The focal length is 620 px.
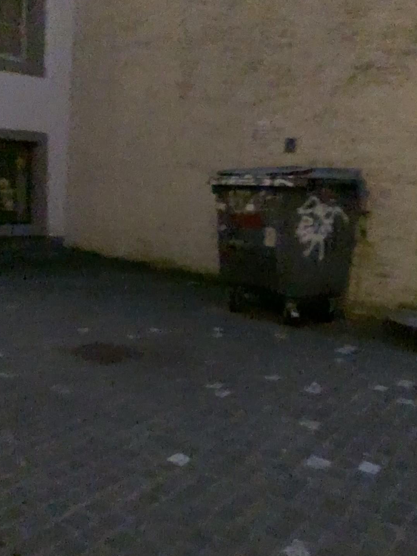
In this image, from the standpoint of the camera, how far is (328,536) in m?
2.29

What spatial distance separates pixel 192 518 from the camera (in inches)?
95.2

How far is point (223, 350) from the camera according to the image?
4.47 m

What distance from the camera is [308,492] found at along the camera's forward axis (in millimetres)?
2593

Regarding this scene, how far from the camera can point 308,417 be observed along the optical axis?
11.0 ft

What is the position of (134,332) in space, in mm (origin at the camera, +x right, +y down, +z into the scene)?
(-584, 434, 4890)

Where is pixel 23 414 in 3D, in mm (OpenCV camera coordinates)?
(-1002, 741, 3385)

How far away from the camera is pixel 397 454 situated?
2.90 meters

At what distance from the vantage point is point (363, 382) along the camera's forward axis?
12.6ft

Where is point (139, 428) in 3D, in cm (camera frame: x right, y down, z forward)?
(-36, 79, 322)

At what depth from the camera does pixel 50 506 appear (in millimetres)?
2499

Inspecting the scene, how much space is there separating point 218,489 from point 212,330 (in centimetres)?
239

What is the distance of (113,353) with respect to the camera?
438 centimetres
